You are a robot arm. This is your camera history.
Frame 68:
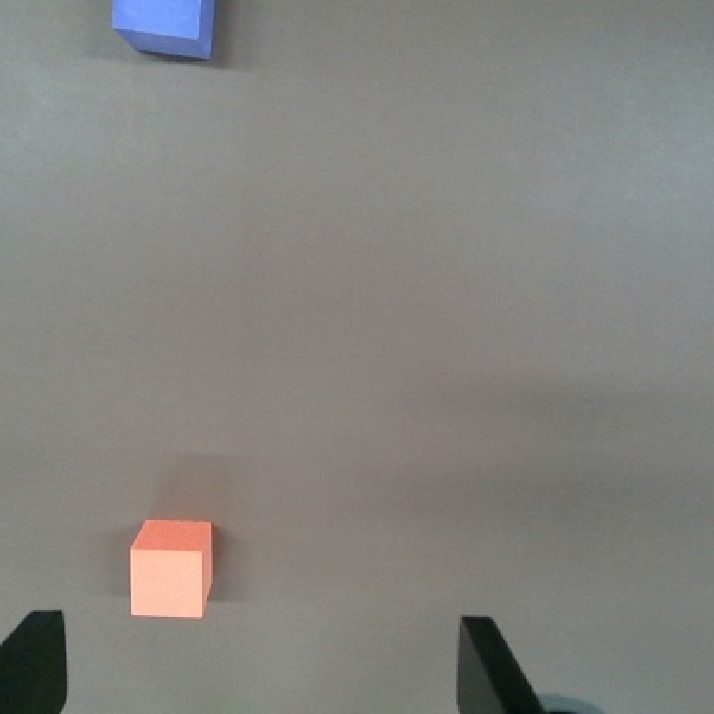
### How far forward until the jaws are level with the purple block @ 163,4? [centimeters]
About 33.0 cm

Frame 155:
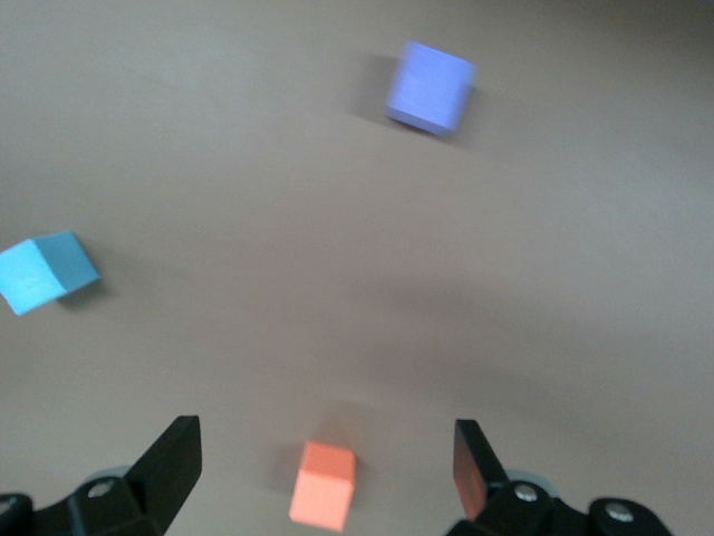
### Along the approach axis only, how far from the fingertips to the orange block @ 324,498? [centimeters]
About 30.1 cm

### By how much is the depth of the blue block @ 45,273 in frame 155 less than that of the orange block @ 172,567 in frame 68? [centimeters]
13.7 cm

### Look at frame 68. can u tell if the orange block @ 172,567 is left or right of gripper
Left

